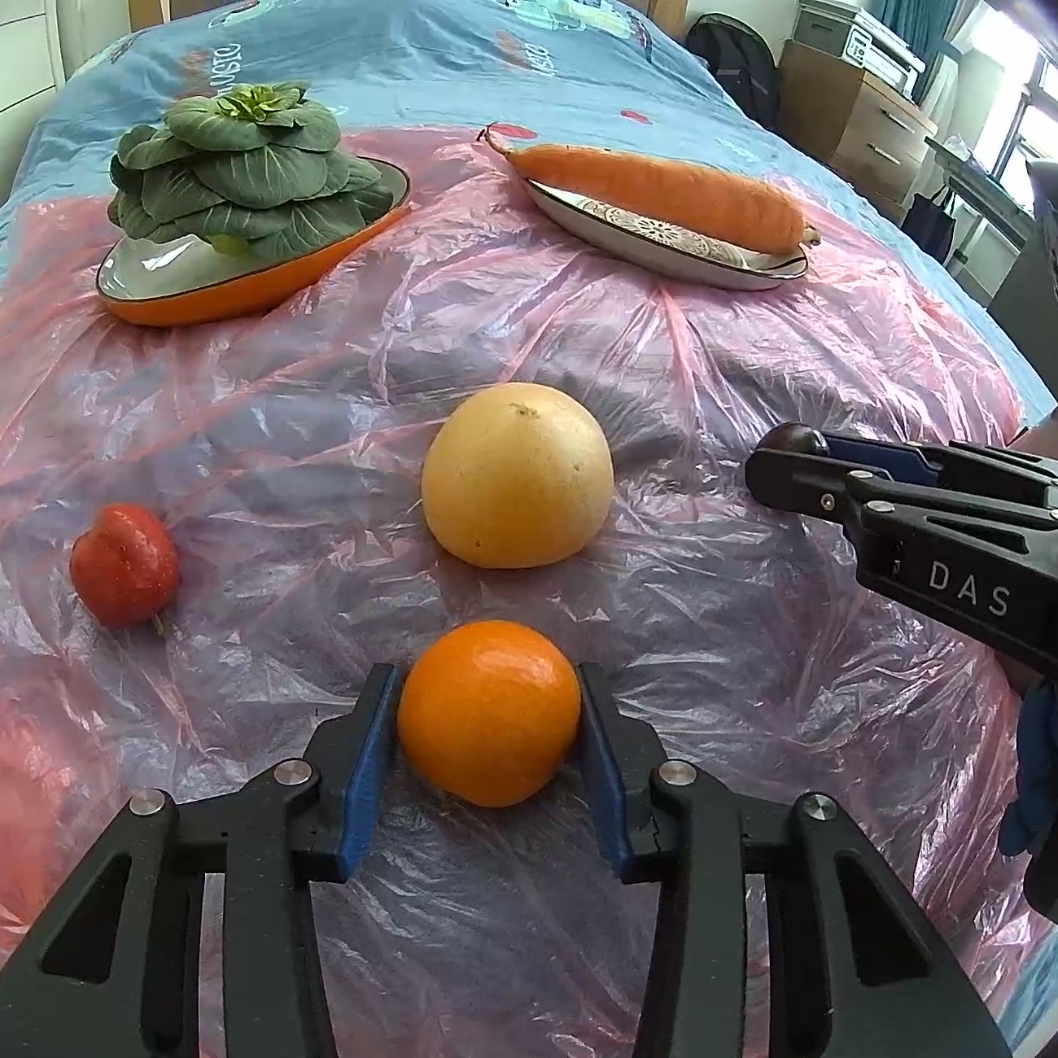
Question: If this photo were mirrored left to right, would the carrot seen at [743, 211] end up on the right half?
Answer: no

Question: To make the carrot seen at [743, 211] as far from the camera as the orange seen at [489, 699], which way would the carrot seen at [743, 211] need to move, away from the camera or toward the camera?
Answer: toward the camera

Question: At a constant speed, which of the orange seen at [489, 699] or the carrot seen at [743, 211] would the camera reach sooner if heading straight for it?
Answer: the orange

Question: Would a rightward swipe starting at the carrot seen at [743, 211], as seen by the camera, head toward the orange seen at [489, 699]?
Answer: no

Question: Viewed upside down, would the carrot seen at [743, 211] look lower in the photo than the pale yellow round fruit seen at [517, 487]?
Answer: yes

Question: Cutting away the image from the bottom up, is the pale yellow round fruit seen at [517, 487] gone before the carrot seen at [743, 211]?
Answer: yes

